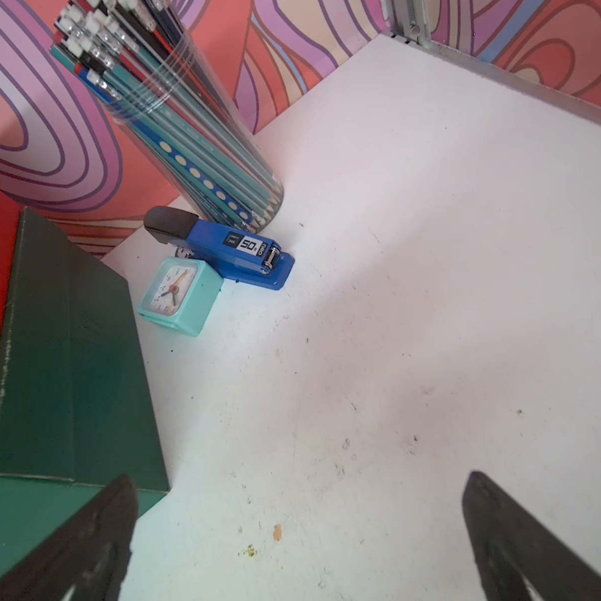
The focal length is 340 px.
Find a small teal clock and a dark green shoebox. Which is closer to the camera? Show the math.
Small teal clock: pixel (183, 291), depth ≈ 30.0 cm
Dark green shoebox: pixel (73, 432), depth ≈ 20.6 cm
Depths: 20.6 < 30.0
Answer: dark green shoebox
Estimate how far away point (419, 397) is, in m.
0.203
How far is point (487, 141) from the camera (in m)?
0.275
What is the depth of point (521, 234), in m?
0.226
